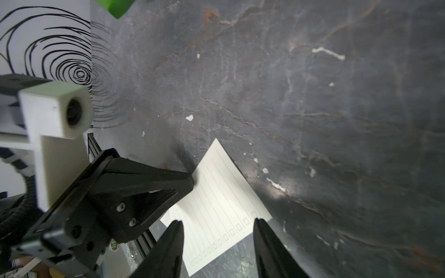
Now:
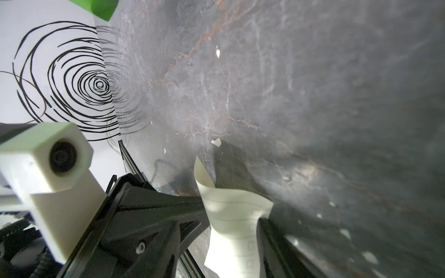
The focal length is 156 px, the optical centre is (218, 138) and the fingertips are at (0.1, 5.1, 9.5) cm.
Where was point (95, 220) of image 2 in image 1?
[79, 179]
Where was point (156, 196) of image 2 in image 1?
[141, 165]
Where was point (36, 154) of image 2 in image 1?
[60, 102]
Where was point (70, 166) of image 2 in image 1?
[76, 122]
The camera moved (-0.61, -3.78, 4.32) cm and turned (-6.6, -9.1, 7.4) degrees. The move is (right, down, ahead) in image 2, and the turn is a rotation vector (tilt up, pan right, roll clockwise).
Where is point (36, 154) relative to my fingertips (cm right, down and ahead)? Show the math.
In image 1: (60, 102)
Lens distortion: small, but non-square pixels can throw off triangulation
Depth by eye: about 7.7 cm
Right of the camera = (x - centre x) * depth / focal length = (36 - 218) * 7.7 / 156 = -9.0 cm
Down from the camera = (y - centre y) * depth / focal length = (154 - 138) * 7.7 / 156 = 0.8 cm
Offset = (right, down, depth) - fingertips = (-9.0, 0.8, 7.7) - (0.1, 5.1, 9.5) = (-9.1, -4.3, -1.8) cm
Would closing now pinch that exact spot? no
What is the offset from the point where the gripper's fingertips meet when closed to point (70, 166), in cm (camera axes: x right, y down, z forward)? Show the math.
In image 1: (76, 122)
Lens distortion: small, but non-square pixels can throw off triangulation
Depth by eye: about 9.9 cm
Right of the camera = (x - centre x) * depth / focal length = (70 - 218) * 9.9 / 156 = -9.4 cm
Down from the camera = (y - centre y) * depth / focal length = (166 - 138) * 9.9 / 156 = 1.8 cm
Offset = (right, down, depth) - fingertips = (-9.4, 1.8, 9.9) - (0.1, 5.1, 9.5) = (-9.5, -3.3, 0.4) cm
Would closing now pinch that exact spot? no
